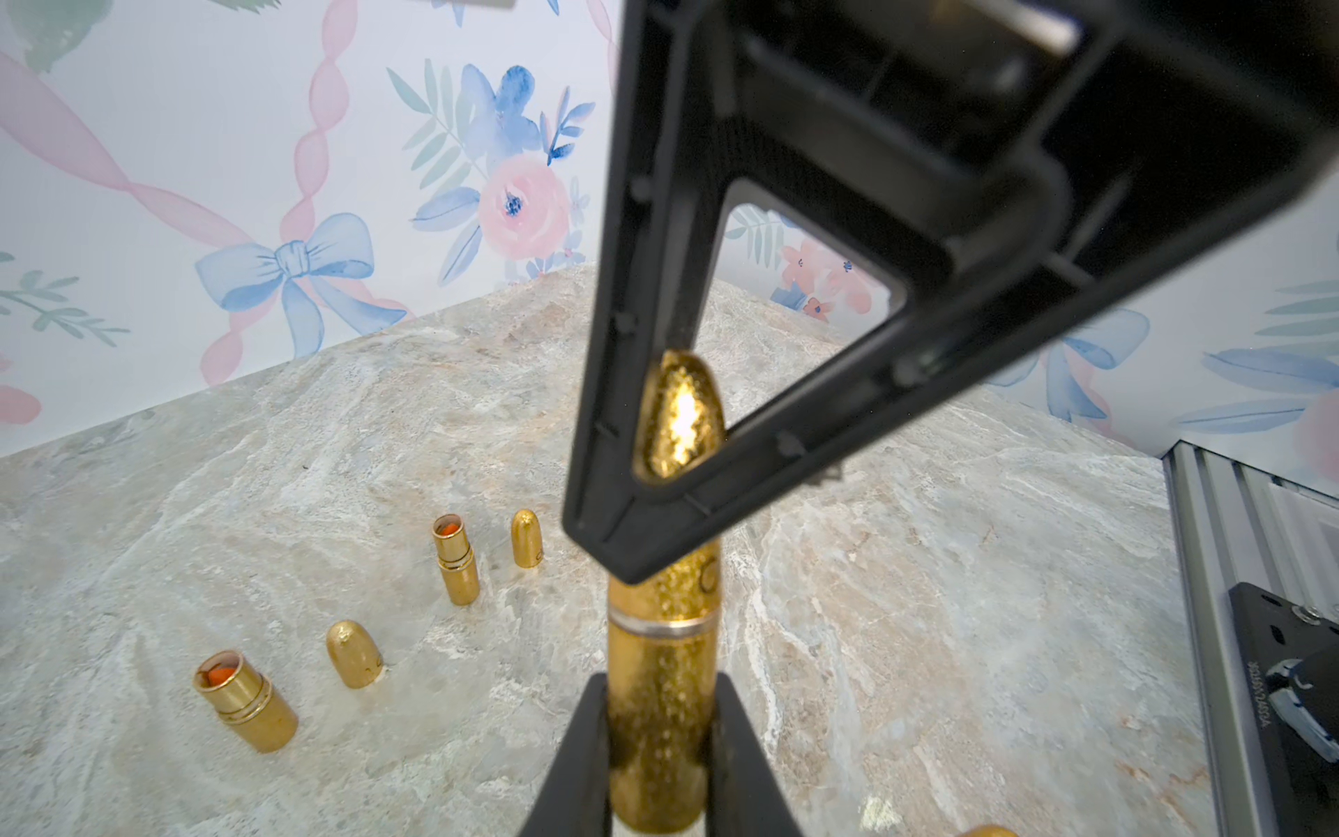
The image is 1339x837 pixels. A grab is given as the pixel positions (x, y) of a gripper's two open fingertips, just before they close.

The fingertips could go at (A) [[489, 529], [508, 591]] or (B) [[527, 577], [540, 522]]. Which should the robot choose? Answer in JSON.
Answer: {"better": "B", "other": "slips"}

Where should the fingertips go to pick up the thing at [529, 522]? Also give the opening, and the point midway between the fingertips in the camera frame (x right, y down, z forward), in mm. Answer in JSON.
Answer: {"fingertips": [[492, 525], [572, 564]], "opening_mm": 63, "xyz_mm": [-86, 75, 314]}

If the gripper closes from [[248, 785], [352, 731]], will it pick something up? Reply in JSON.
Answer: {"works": false, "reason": "misses"}

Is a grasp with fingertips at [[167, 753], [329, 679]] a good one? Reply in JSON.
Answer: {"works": true}

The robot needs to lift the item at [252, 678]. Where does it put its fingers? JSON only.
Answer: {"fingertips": [[201, 751], [298, 664]]}

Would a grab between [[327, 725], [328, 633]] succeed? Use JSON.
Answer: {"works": false, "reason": "blocked"}

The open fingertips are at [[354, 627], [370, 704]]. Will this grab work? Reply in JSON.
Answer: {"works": true}

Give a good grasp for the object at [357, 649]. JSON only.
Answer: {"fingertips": [[362, 618], [362, 716]]}

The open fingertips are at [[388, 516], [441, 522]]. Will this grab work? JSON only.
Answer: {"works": false, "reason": "misses"}

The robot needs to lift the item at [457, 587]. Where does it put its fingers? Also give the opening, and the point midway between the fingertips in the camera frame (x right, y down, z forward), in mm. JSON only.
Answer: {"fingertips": [[421, 578], [492, 550]], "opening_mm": 40, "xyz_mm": [-118, 77, 275]}

